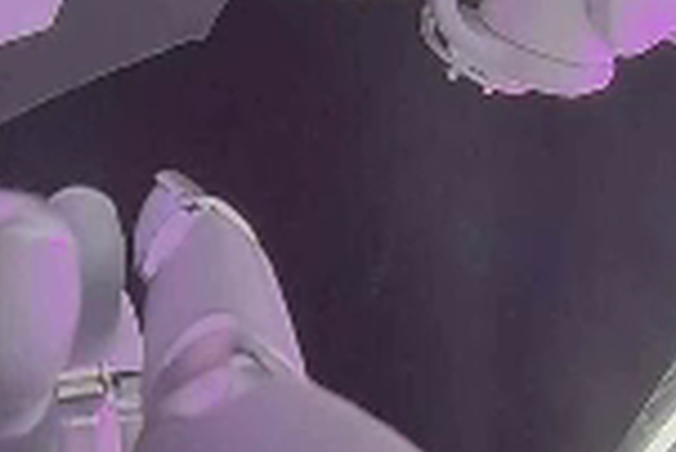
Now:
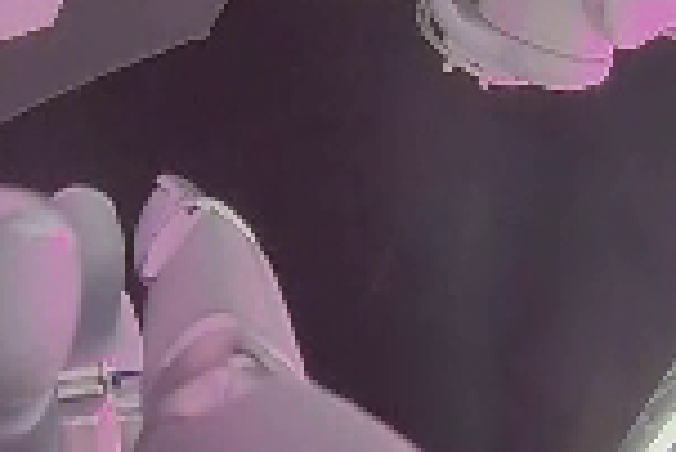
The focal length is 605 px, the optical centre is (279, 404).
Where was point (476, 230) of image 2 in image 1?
[476, 230]
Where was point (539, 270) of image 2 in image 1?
[538, 270]
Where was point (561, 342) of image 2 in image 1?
[561, 342]
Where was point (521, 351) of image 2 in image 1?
[520, 351]
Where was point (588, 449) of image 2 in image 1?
[588, 449]
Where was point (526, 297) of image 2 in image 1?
[525, 297]
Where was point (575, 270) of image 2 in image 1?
[574, 270]
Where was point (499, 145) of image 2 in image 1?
[498, 145]
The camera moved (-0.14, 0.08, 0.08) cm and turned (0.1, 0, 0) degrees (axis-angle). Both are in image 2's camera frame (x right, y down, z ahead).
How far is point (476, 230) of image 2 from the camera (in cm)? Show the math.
Match in image 1: (476, 230)
Lens distortion: too large to triangulate
Depth ≈ 96.4 cm
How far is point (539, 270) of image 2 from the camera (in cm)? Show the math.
Match in image 1: (538, 270)
Lens distortion: too large to triangulate
Depth ≈ 98.3 cm
